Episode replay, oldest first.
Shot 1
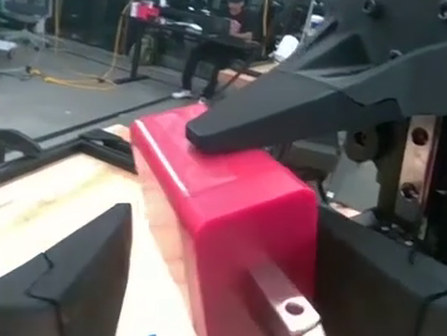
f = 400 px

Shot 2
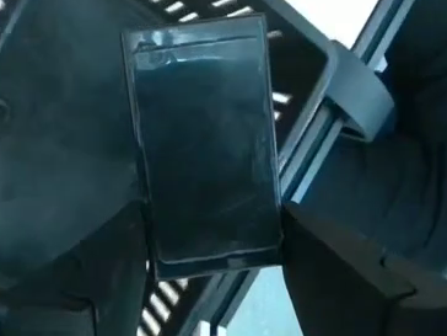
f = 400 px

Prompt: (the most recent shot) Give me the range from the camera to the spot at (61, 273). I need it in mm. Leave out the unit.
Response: 64

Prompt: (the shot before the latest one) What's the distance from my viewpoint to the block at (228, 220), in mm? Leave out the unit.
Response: 86

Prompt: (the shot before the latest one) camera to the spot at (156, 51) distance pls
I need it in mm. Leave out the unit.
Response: 5017

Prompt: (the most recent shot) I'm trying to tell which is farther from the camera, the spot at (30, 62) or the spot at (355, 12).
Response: spot at (355, 12)

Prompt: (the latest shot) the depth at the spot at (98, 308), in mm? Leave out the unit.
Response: 61

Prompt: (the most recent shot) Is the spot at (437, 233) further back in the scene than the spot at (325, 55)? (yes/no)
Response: Yes.

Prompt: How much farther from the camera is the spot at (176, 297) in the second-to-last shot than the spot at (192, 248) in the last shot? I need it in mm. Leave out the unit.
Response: 337

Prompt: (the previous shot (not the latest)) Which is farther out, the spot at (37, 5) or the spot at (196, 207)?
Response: spot at (37, 5)

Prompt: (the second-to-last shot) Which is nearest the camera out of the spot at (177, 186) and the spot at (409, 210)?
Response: spot at (177, 186)

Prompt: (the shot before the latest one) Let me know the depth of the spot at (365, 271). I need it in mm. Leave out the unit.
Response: 77

